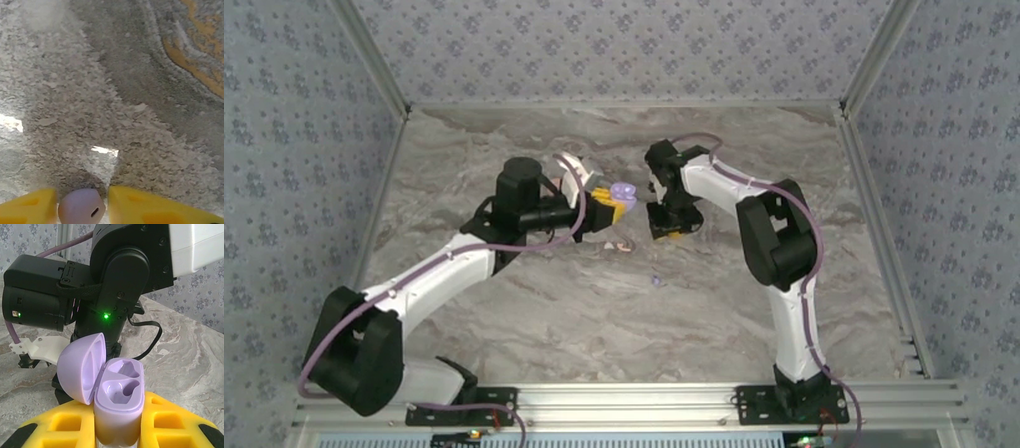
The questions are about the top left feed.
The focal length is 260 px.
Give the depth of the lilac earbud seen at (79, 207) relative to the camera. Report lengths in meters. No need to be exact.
About 0.09 meters
